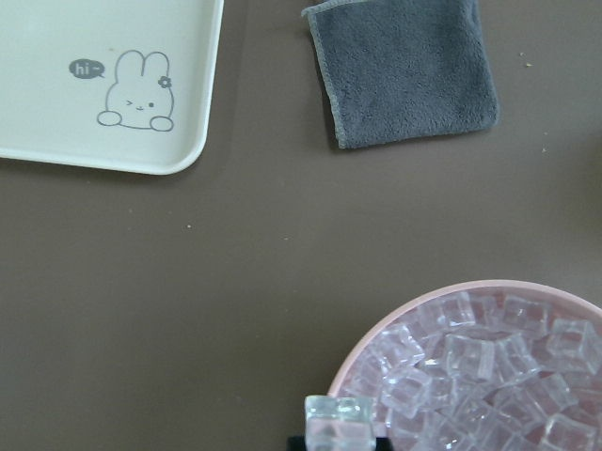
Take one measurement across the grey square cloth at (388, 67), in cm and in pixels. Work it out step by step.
True size ~ 12.3 cm
Opposite edges: (321, 77), (485, 54)
Apparent size = sqrt((485 - 321)**2 + (77 - 54)**2) = 166 px
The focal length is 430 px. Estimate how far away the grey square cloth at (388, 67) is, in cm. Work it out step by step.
Distance from the camera = focal length * true size / apparent size = 430 * 12.3 / 166 = 31.9 cm
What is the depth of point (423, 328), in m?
0.256
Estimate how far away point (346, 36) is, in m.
0.334
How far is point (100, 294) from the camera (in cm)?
33.1
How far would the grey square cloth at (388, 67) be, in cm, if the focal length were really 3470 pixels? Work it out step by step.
Distance from the camera = focal length * true size / apparent size = 3470 * 12.3 / 166 = 257.1 cm
